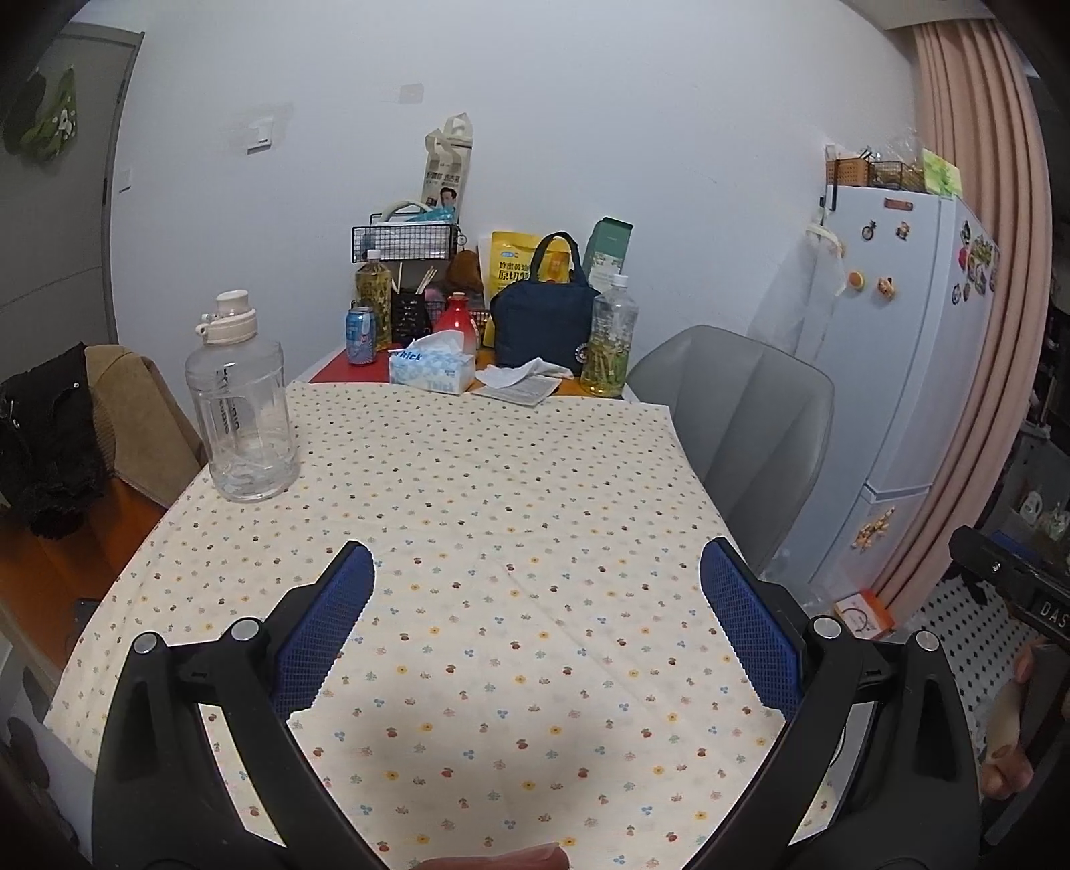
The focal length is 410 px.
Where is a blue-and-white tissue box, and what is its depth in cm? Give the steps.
Pixel: (436, 363)
Edge pixels: (388, 362), (475, 362)
Size in the image = 475 - 388 = 87 px
True size ~ 15.4 cm
Distance = focal length * true size / size in the image = 410 * 15.4 / 87 = 72.6 cm
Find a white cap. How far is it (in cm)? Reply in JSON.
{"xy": [232, 324], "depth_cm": 32.6}
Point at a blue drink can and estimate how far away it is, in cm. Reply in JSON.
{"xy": [362, 318], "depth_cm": 75.4}
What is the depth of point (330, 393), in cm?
66.0
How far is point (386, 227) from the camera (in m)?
0.869
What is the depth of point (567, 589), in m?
0.358
